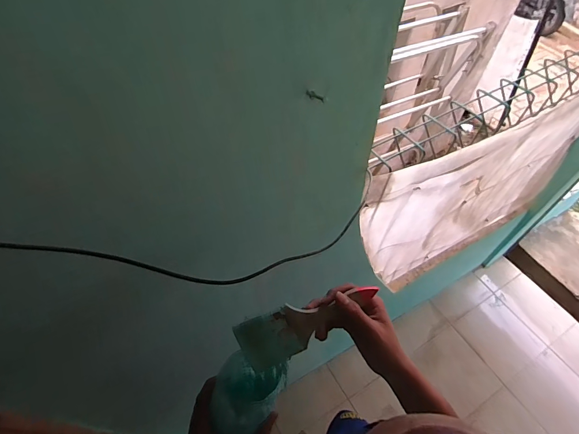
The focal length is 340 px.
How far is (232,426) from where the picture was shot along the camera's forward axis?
40.3cm

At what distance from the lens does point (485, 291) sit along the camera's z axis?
217.7 cm

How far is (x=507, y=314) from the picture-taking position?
6.718 feet

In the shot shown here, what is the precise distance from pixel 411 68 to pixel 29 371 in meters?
2.247

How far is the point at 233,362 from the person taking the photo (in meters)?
0.429

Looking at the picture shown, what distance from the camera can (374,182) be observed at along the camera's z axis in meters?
0.765

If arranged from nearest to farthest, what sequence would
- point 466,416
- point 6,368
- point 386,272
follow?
point 6,368 → point 386,272 → point 466,416

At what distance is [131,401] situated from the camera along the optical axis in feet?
2.714

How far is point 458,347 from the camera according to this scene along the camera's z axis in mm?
1905

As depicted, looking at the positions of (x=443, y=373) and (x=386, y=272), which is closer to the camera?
(x=386, y=272)

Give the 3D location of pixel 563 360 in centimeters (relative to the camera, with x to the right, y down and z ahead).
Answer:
(149.0, 78.1, 186.1)

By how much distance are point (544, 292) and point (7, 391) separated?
2.539m

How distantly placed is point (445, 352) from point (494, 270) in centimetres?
76.1

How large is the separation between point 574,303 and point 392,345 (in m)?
2.325

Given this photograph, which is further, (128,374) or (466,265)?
(466,265)

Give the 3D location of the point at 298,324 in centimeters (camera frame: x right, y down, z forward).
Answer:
(1.2, 14.1, 44.7)

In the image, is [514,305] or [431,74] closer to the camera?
[431,74]

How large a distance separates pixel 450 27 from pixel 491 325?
1714 millimetres

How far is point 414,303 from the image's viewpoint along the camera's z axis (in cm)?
200.3

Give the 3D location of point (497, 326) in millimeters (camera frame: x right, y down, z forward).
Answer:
(1274, 671, 2089)

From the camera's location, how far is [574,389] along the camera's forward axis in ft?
5.914

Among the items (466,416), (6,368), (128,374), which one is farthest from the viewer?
(466,416)

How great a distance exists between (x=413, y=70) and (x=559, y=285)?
163.7cm
